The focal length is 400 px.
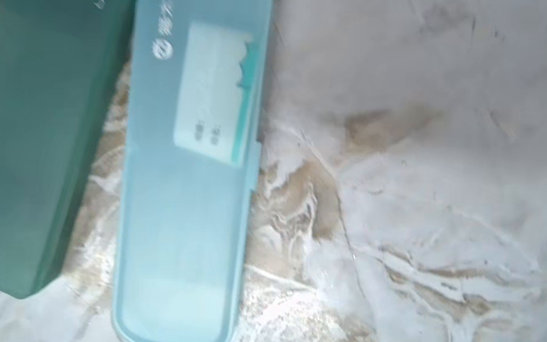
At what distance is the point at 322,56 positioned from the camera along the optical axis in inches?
9.00

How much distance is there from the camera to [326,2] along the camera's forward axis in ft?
0.74

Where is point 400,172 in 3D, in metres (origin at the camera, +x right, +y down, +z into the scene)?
(0.072, 0.001, 0.231)

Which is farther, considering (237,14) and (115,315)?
(115,315)

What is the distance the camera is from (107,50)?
8.37 inches

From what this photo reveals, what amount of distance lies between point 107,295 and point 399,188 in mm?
189

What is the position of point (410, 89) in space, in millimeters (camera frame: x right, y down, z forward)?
(77, -43, 226)

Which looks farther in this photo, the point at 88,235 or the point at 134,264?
the point at 88,235

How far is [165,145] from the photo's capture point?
22.1 centimetres

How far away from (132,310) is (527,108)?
245 mm

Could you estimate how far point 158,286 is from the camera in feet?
0.75

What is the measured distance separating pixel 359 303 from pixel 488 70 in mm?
143

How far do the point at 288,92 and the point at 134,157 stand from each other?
3.71 inches

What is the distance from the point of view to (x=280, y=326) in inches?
9.65

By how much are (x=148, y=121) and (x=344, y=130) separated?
11.1 cm

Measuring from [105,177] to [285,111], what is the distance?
0.12 m

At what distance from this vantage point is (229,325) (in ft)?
0.75

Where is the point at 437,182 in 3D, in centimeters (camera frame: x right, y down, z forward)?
(9.2, 0.6, 23.0)

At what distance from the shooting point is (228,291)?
0.744 feet

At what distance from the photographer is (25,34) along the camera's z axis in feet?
0.70
